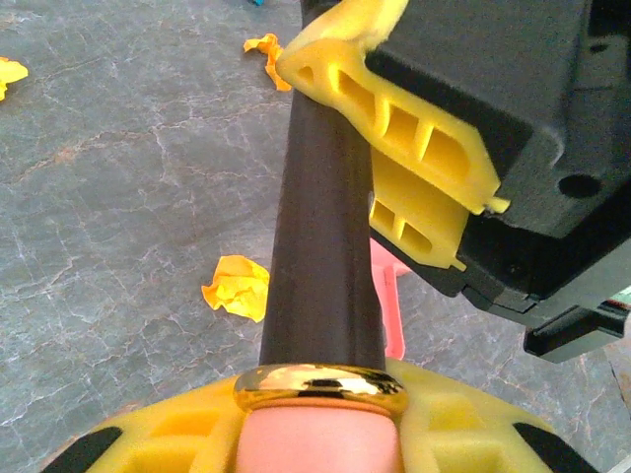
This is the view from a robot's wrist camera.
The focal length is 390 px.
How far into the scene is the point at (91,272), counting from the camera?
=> Around 24.1 cm
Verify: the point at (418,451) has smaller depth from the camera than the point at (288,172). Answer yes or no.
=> Yes
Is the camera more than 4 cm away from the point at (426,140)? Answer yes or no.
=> Yes
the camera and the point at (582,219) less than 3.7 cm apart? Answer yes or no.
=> No
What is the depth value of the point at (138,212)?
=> Around 26.6 cm
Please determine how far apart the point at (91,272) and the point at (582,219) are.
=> Around 25.5 cm
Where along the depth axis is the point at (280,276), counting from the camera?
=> Around 7.4 cm
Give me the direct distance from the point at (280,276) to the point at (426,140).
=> Around 4.0 cm
